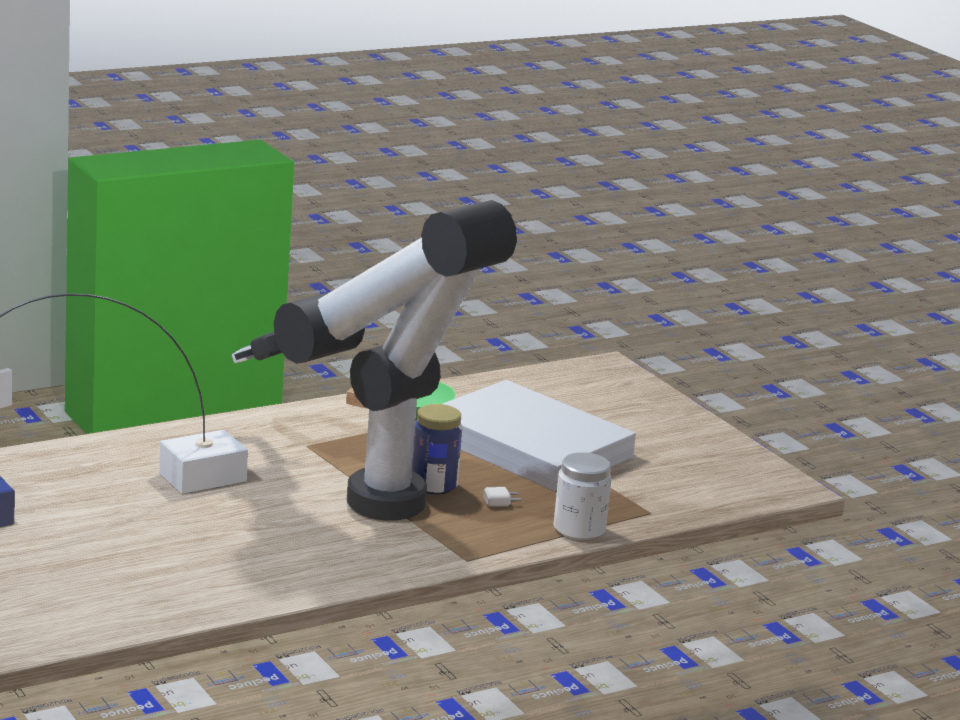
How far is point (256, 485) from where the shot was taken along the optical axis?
10.792ft

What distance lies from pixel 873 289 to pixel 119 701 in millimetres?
2969

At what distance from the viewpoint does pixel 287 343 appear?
10.370 ft

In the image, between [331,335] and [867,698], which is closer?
[331,335]

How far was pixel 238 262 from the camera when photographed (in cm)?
516.1

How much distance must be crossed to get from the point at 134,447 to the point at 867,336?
10.249ft

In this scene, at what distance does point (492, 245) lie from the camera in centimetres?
299.9

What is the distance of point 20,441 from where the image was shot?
511.1 centimetres

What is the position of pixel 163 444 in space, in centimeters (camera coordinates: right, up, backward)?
(-44.0, -11.7, -327.1)

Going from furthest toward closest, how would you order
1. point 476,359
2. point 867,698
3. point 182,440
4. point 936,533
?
point 476,359 → point 936,533 → point 867,698 → point 182,440

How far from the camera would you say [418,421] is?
10.762 ft

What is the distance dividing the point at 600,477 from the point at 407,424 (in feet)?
0.89

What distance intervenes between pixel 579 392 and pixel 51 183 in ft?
6.29

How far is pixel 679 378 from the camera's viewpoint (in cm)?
574.1

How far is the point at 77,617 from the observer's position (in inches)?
114.36

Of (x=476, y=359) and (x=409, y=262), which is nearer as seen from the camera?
(x=409, y=262)

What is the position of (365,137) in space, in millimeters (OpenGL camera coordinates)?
(-358, 696, -7368)
